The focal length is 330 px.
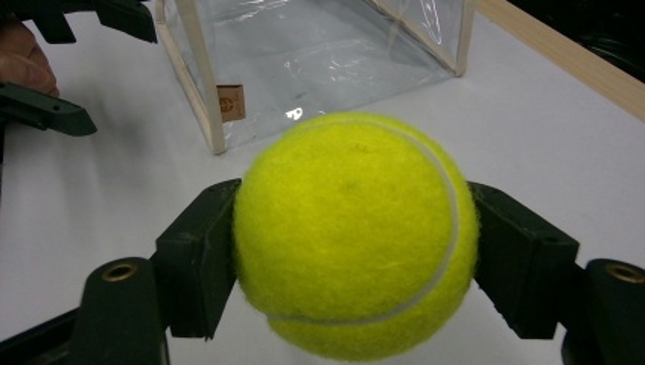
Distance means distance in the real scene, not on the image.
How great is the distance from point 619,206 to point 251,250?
28.7 cm

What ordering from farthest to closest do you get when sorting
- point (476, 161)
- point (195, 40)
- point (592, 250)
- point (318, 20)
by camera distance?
point (318, 20) > point (476, 161) > point (592, 250) > point (195, 40)

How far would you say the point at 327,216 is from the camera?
0.238 feet

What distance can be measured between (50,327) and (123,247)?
173mm

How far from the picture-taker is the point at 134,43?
34.0 cm

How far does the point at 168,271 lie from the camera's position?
66 millimetres

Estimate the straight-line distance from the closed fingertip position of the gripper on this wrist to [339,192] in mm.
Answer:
39

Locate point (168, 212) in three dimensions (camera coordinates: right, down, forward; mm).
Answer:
(-106, 21, 228)

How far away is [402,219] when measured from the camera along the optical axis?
73mm

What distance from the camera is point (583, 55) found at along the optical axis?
1.282ft

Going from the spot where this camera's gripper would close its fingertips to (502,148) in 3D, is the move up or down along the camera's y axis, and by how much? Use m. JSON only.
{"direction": "up", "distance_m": 0.034}

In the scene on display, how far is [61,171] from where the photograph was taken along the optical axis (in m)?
0.24

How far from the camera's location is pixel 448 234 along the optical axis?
0.07 metres

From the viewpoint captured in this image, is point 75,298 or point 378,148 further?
point 75,298

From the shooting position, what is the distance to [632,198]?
246mm

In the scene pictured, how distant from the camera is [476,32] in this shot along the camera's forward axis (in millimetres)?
376

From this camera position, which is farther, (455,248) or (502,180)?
(502,180)

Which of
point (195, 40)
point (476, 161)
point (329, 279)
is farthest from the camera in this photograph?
point (476, 161)

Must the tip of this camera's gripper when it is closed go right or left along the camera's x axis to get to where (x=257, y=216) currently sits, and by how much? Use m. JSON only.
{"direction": "left", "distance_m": 0.024}

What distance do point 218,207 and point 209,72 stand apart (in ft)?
0.50

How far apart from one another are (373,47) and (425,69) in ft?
0.20

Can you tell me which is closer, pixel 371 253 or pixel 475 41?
pixel 371 253

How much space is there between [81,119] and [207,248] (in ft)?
0.50

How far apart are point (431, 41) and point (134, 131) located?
302mm

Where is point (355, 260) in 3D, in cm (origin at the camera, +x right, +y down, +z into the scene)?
(0.7, 1.7, 7.0)

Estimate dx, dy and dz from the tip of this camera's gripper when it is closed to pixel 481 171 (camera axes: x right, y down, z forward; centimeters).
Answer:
(11.5, -1.5, 14.4)

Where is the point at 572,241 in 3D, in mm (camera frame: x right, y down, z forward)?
(51, 12, 66)
